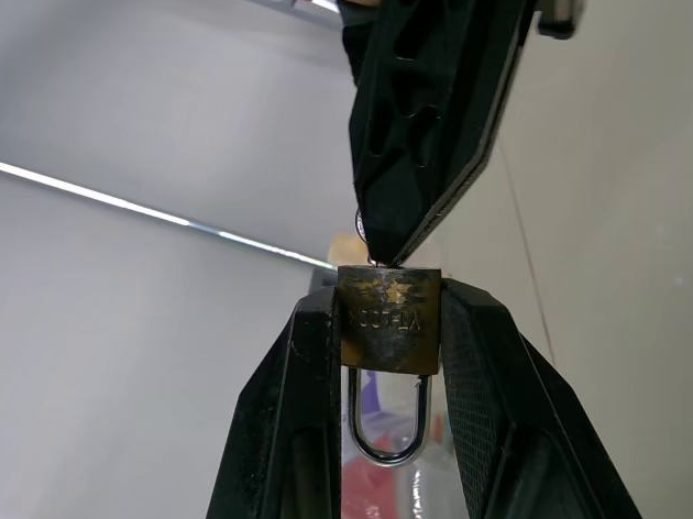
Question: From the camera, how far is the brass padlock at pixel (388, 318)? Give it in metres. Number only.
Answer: 0.098

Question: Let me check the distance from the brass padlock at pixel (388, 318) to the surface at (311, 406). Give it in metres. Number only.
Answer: 0.039

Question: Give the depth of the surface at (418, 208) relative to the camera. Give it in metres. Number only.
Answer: 0.093

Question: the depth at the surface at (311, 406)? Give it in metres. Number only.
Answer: 0.062

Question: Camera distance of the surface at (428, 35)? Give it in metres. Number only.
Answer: 0.083

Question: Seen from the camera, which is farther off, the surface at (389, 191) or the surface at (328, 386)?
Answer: surface at (389, 191)

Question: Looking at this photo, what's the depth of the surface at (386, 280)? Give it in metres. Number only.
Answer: 0.096

